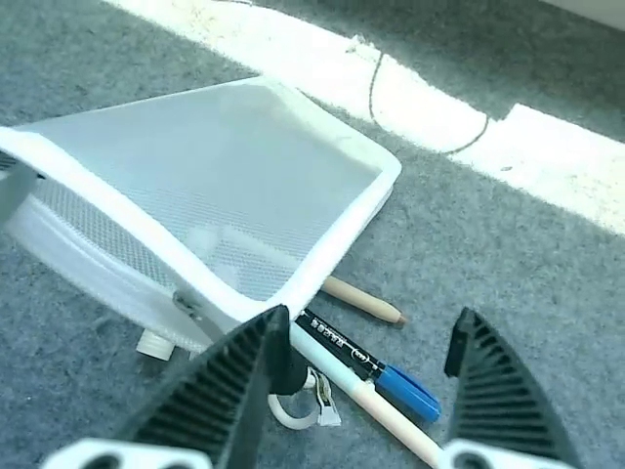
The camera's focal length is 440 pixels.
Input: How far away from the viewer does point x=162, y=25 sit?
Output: It's 35.2 cm away.
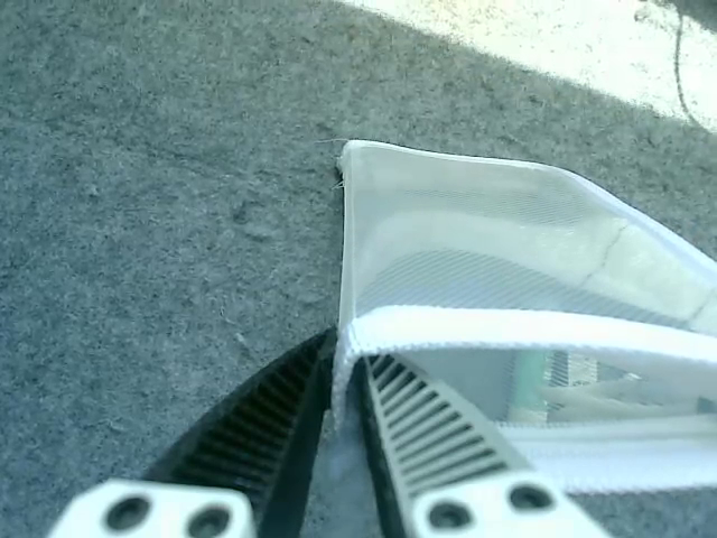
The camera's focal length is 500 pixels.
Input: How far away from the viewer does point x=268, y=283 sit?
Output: It's 28.1 cm away.
